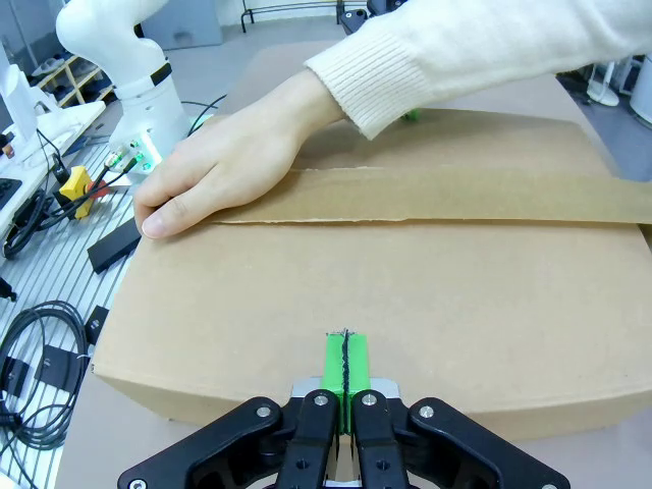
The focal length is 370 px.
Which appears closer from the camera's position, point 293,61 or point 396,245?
point 396,245

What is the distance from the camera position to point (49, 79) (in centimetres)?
203.6

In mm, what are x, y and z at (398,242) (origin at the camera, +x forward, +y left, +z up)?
(204, -39, 6)

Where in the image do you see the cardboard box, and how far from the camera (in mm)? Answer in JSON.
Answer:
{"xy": [428, 295], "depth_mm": 181}

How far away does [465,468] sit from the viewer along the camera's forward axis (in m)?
0.079

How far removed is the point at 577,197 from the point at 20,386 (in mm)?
720

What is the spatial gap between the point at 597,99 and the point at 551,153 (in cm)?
280.1

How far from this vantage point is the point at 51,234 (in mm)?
616

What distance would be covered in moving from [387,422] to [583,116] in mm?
601

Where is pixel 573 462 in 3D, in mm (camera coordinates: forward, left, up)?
(197, -178, -152)

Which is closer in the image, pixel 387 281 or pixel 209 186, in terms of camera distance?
pixel 387 281

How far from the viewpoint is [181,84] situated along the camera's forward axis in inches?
100.07

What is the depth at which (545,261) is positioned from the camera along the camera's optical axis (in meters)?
0.186

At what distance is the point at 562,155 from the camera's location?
9.79 inches

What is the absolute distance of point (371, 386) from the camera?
0.369 feet

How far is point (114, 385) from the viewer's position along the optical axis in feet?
0.593

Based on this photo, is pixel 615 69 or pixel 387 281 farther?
pixel 615 69

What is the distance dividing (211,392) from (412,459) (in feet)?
0.342
